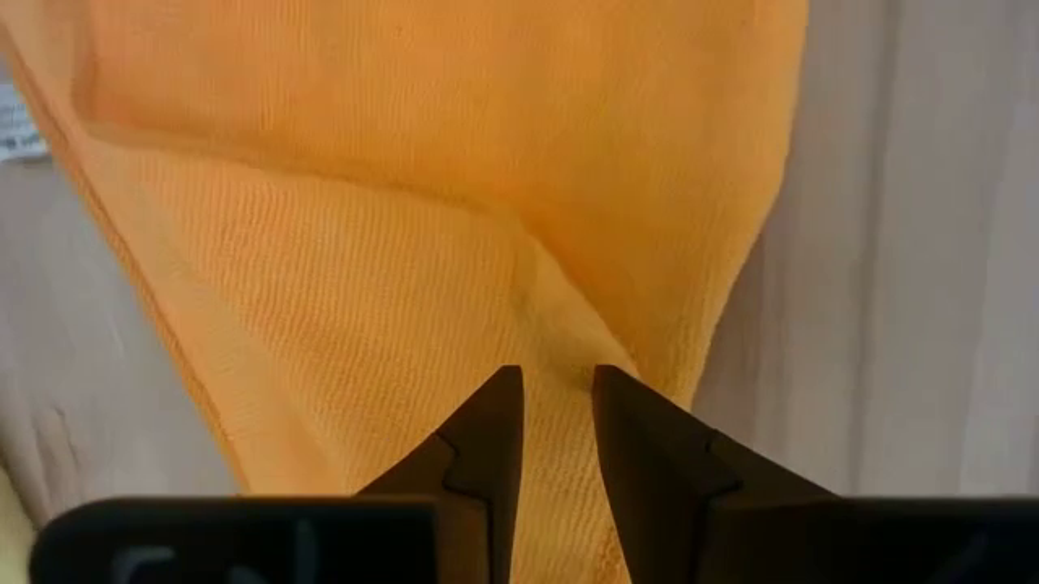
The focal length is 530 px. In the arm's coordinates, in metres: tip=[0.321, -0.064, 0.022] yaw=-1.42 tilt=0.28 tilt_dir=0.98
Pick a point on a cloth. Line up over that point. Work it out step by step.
Cloth: pixel (556, 326)
Spot straight below the gripper: (575, 360)
Error right in the picture: about -0.005 m
Error up in the picture: about 0.007 m
Picture right, in the arm's axes = (cos(yaw), sin(yaw)) = (cos(-1.42), sin(-1.42)) = (0.150, -0.989)
Picture up, in the arm's axes = (-sin(yaw), cos(yaw)) = (0.989, 0.150)
Move = error right * picture right + error up * picture up = -0.005 * (0.150, -0.989) + 0.007 * (0.989, 0.150) = (0.006, 0.006) m
New position = tip + move = (0.321, -0.064) + (0.006, 0.006) = (0.327, -0.058) m
Distance to move = sqrt(0.006^2 + 0.006^2) = 0.008 m
Already lined up (within 0.02 m)? 0.008 < 0.02, so yes
